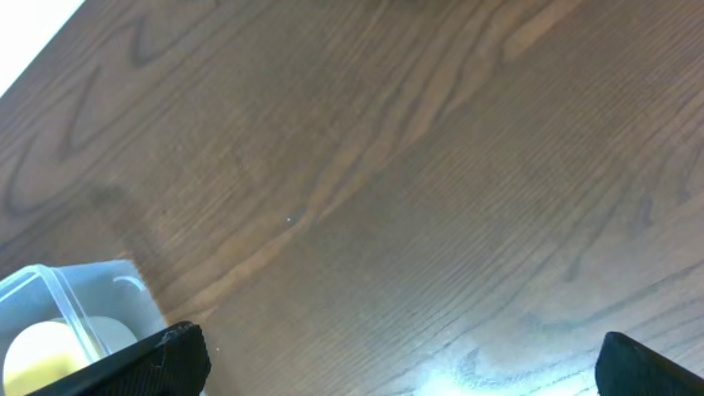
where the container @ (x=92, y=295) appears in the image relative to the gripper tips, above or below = above
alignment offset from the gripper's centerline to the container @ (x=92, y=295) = left: 29 cm, then down: 16 cm
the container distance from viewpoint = 38 cm
